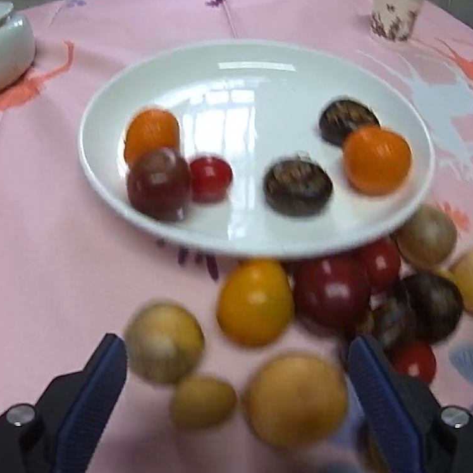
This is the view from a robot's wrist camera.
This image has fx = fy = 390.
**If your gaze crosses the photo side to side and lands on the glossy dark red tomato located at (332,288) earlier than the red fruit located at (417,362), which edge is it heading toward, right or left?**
right

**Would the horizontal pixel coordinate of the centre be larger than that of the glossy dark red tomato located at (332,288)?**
no

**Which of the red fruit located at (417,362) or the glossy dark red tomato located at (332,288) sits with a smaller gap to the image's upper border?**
the glossy dark red tomato

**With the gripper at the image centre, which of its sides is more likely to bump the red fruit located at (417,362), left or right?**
right

